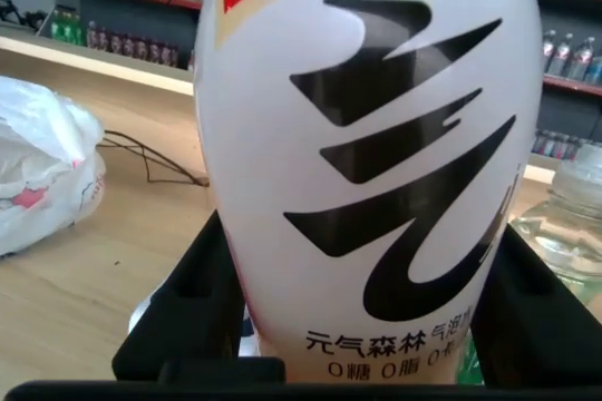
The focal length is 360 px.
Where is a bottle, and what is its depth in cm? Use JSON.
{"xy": [370, 189], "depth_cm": 6.0}
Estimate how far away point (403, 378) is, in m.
0.081
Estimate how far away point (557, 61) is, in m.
1.554
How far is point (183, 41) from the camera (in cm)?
174.9
